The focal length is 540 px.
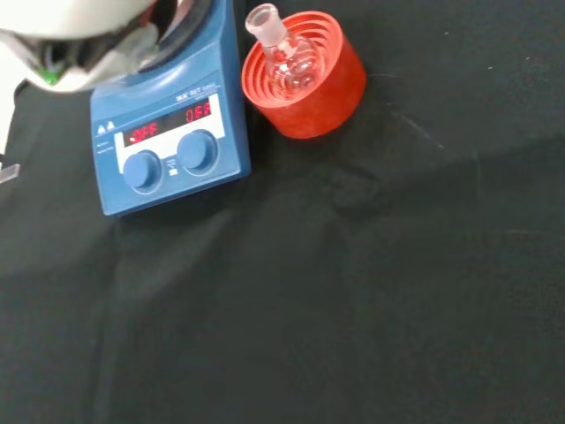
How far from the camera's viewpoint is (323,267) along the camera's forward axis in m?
0.40

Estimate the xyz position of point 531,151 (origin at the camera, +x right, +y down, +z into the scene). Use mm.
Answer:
(164, -41, 361)

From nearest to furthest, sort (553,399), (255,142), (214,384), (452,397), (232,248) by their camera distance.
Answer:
(553,399), (452,397), (214,384), (232,248), (255,142)

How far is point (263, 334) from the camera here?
407 mm

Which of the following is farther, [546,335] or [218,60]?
[218,60]

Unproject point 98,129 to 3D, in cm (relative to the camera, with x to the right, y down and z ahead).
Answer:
(-18.2, -8.2, 53.1)

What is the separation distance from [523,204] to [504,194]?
0.01 m

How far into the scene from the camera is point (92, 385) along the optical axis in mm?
472

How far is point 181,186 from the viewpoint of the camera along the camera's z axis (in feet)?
1.58

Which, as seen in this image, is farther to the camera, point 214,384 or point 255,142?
point 255,142

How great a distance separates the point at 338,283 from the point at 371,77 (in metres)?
0.18

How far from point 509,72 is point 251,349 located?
10.94 inches

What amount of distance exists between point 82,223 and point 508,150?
1.381 ft

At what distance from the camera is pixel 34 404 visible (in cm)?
49.9

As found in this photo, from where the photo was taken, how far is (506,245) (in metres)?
0.34

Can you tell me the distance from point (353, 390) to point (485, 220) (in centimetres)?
14.1

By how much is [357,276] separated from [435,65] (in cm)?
18.0

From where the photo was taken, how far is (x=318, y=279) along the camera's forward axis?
40.2 centimetres

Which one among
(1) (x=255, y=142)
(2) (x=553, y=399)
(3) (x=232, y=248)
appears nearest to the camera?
(2) (x=553, y=399)

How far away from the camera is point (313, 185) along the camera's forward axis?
1.446 ft

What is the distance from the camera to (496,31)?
1.357 ft

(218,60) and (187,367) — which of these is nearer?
(187,367)

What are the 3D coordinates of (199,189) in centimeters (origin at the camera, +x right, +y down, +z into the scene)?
(-7.6, -2.1, 48.3)
